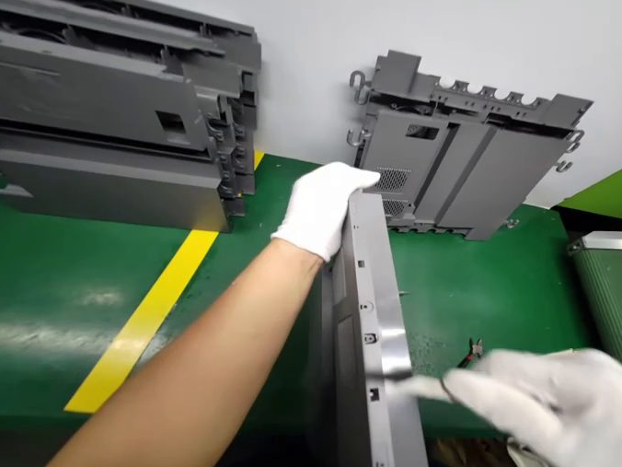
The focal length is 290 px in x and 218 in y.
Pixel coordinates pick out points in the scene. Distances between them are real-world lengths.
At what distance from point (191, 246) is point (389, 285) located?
524 mm

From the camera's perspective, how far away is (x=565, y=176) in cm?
67.9

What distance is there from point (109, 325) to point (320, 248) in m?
0.48

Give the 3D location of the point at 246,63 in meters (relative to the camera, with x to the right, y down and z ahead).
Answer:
(-0.101, -0.371, 0.508)

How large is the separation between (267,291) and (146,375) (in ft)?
0.32

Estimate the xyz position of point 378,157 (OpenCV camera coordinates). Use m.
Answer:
(0.114, -0.170, 0.478)

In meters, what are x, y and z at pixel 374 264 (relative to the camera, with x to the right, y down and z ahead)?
(0.052, 0.033, 0.237)

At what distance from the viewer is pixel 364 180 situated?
0.939ft

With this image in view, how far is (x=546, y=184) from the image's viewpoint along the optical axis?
0.73 m

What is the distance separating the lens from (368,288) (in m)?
0.23

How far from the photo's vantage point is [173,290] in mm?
612

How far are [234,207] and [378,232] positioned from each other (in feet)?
1.60

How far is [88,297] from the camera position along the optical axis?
0.63m

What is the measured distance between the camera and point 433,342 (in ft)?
1.85

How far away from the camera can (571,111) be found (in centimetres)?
41.8

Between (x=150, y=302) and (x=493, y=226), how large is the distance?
29.08 inches

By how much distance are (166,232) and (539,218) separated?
97.4 centimetres

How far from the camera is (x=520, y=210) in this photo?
0.78 m
